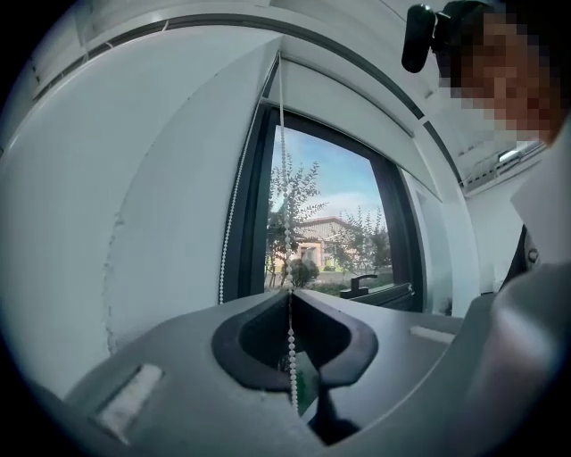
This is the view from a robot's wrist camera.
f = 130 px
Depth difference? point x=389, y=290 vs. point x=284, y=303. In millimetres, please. About 315 mm further away.
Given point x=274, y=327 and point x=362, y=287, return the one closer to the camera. Point x=274, y=327 is nearer.
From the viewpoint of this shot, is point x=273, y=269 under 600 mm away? yes
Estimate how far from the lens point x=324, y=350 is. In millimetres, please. 64 mm, roughly.
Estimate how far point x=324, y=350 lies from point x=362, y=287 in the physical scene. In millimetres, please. Just about 446 mm.
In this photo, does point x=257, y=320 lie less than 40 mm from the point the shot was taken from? no
